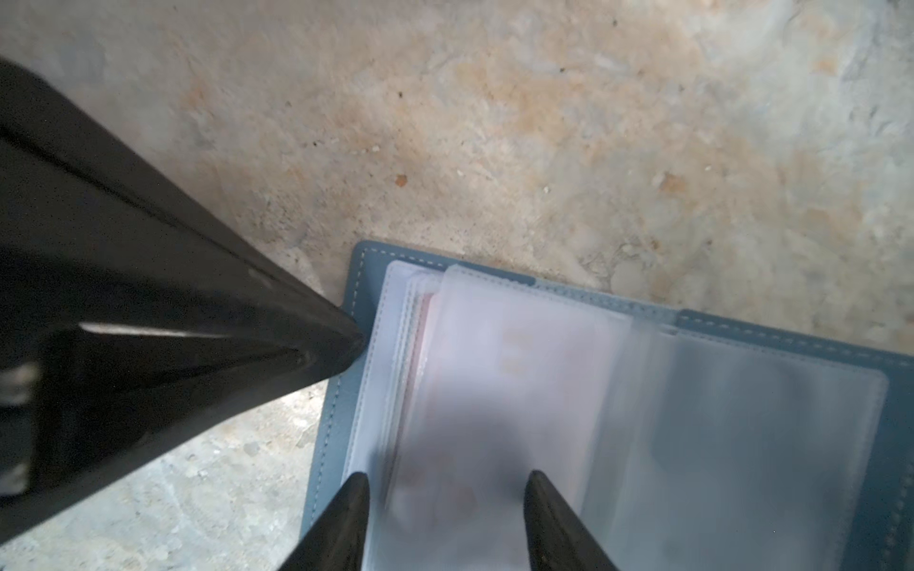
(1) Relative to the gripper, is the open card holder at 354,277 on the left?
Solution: yes
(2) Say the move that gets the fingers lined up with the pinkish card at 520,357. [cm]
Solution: right: 2.4 cm / up: 3.3 cm
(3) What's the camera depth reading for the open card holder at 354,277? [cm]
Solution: about 10.2 cm
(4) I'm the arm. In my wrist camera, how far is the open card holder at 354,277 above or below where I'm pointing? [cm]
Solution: up: 5.0 cm
